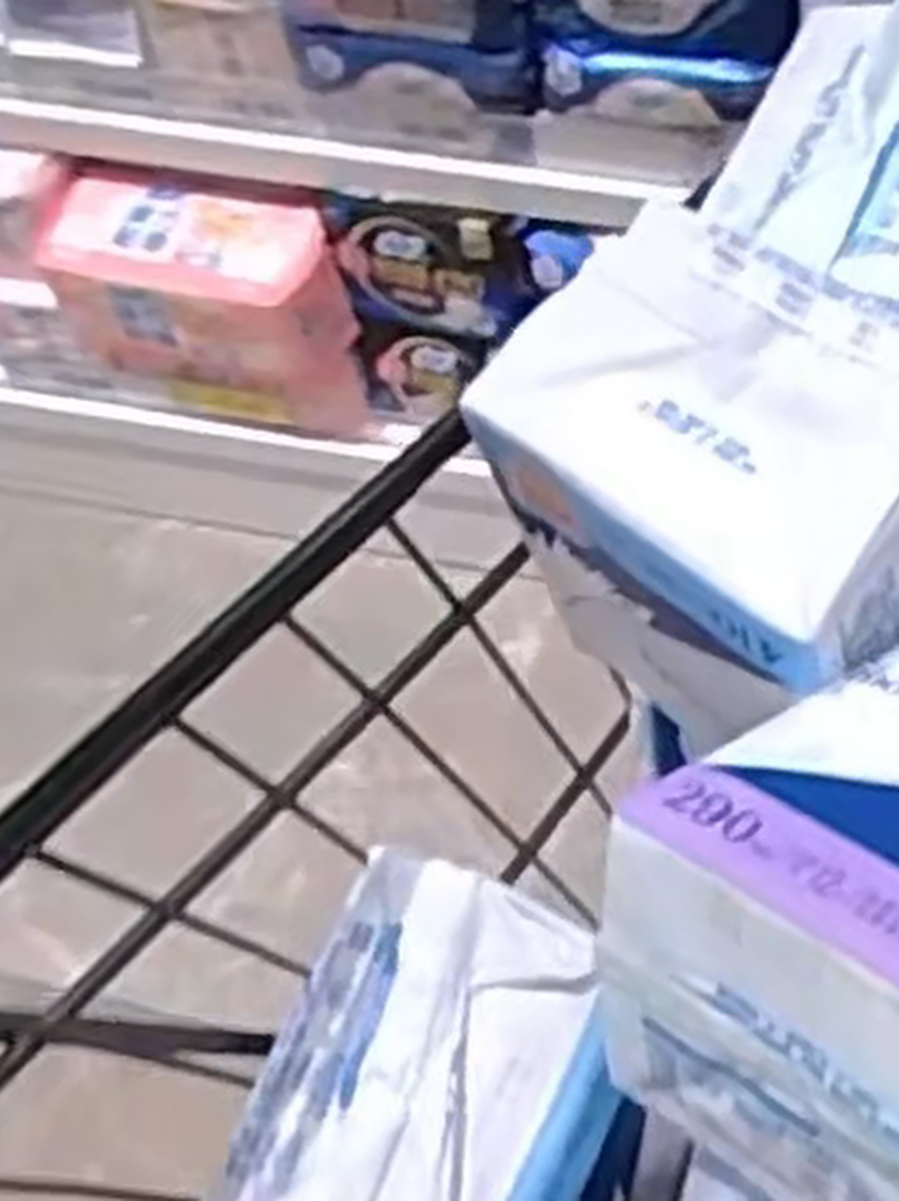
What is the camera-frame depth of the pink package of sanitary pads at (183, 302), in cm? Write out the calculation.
Edges: (58, 302), (351, 302)
Actual span parallel to the image plane ≈ 21.4 cm
Span in pixels = 351 − 58 = 293 px
Focal length ≈ 1610 px
Depth = focal length × actual span / span in pixels = 1610 × 21.4 / 293 = 117.6 cm
